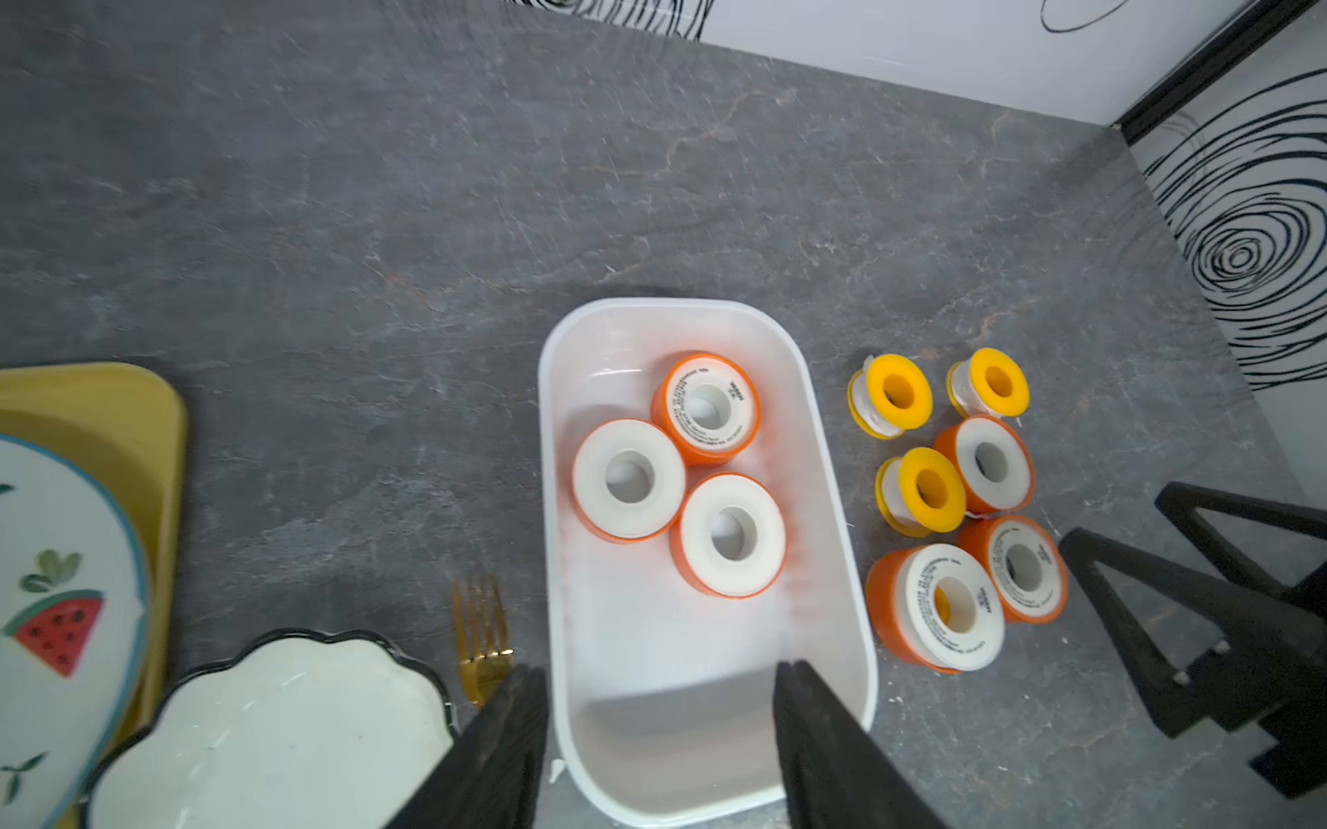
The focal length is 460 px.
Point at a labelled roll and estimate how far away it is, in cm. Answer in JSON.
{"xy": [730, 537], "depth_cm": 30.2}
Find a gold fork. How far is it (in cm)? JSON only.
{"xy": [486, 660], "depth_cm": 25.3}
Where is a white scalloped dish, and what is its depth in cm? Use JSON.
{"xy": [301, 735], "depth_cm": 22.1}
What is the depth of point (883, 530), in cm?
34.2
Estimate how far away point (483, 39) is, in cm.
40.2
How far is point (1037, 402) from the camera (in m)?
0.420
